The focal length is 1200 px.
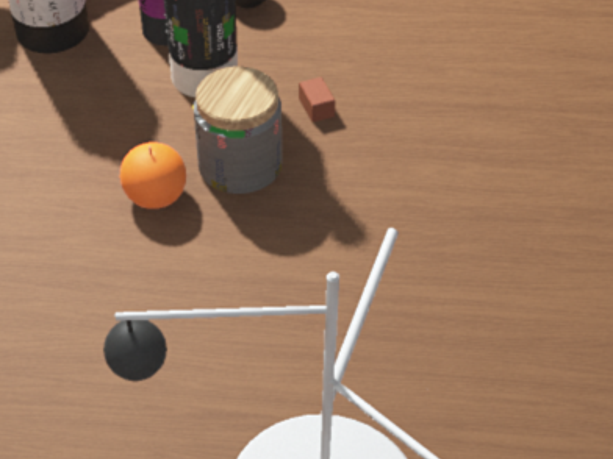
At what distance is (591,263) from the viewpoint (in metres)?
1.176

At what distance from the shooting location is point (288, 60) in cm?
137.0

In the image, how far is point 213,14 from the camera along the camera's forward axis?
1.246 m

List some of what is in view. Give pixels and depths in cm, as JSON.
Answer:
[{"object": "ball", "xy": [135, 350], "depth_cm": 77.5}, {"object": "block", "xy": [316, 99], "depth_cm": 128.9}]

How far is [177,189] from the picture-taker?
46.85 inches

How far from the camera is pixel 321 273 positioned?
116.3cm

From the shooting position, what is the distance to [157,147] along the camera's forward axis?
1.190 m
